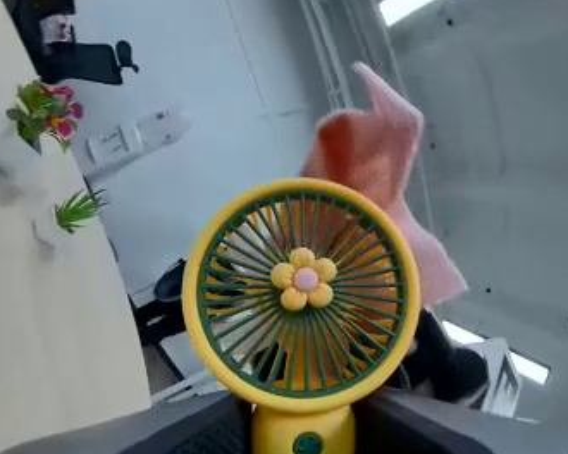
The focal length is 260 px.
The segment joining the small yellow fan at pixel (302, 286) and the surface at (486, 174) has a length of 3.28 metres.
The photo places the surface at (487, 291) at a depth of 2.81 metres.
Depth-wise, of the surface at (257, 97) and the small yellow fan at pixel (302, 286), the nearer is the small yellow fan at pixel (302, 286).
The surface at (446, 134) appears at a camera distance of 2.71 metres.
